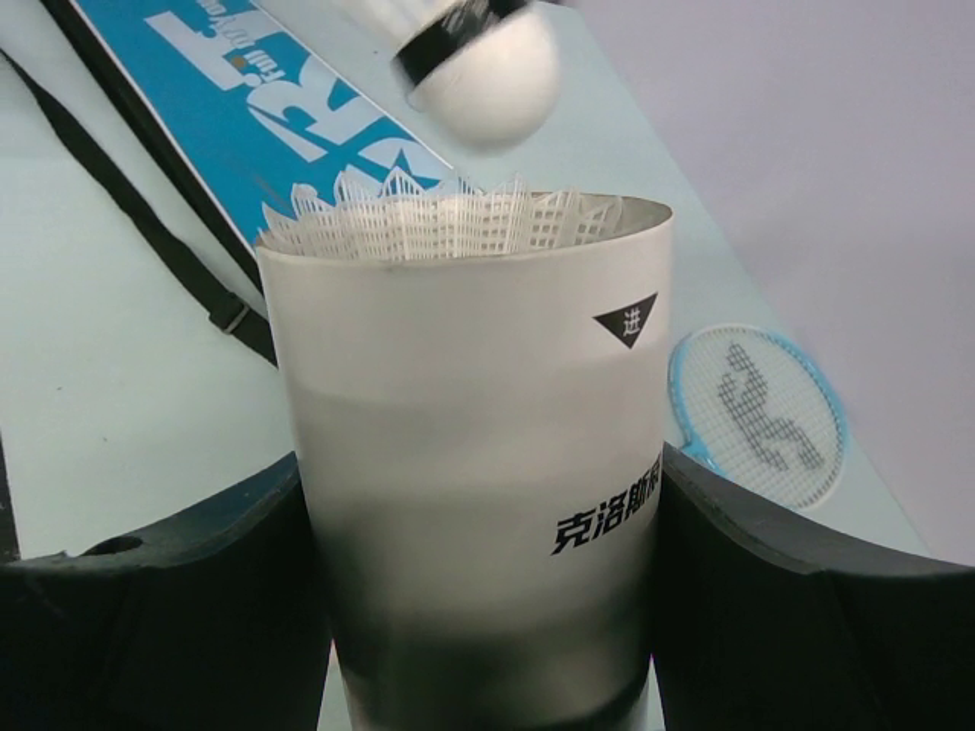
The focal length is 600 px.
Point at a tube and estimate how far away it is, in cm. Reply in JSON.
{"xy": [474, 459], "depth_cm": 7.6}
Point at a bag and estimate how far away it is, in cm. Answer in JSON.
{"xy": [261, 92], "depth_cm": 48.3}
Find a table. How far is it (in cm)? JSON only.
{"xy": [92, 383], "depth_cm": 33.5}
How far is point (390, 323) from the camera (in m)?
0.070
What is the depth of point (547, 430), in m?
0.077
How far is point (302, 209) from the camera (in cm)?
43.7
